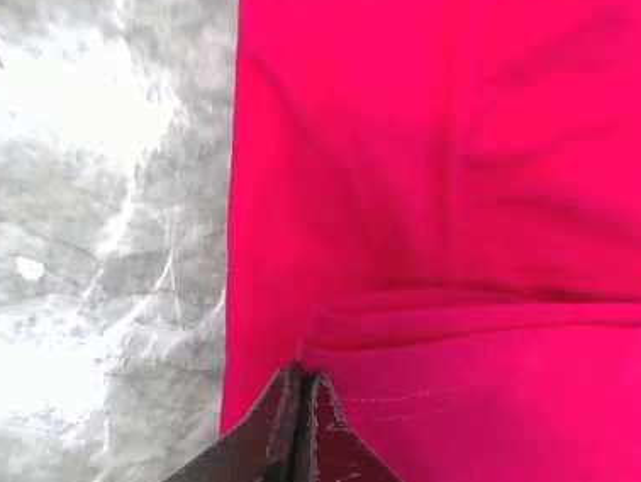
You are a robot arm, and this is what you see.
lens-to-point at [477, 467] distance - 22cm.
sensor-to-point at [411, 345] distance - 21cm.
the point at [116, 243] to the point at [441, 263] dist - 10cm.
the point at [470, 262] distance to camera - 22cm.
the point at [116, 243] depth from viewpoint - 21cm.
